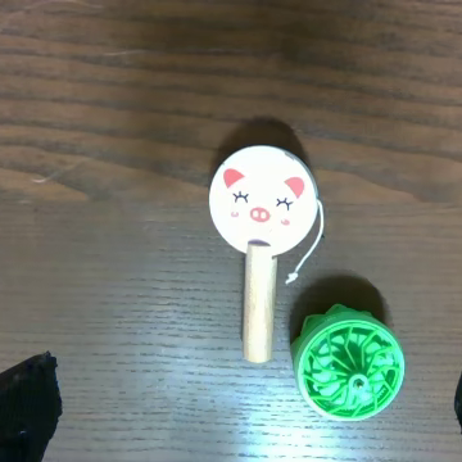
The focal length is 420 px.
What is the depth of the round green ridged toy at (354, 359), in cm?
19.5
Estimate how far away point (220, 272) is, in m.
0.211
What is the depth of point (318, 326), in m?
0.195
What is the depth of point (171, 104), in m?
0.199
